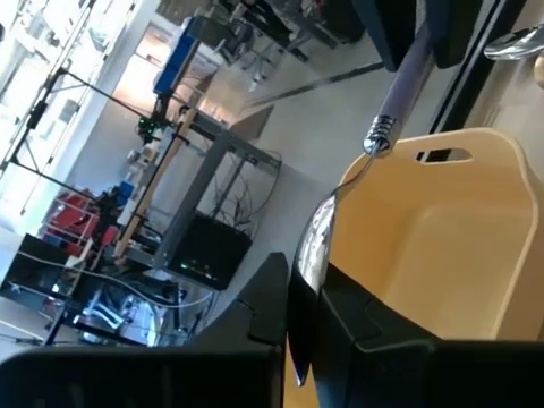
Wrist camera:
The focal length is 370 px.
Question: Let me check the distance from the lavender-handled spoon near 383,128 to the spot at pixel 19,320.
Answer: 4.58 m

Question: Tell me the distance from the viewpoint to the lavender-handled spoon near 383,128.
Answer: 0.11 m

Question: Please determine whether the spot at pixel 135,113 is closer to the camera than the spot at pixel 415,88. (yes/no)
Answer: no

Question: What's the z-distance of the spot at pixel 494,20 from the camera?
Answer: 0.34 m

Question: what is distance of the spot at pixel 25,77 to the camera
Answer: 3.22 m

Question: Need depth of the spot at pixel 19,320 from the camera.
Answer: 3.65 m

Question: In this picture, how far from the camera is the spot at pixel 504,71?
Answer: 0.32 m

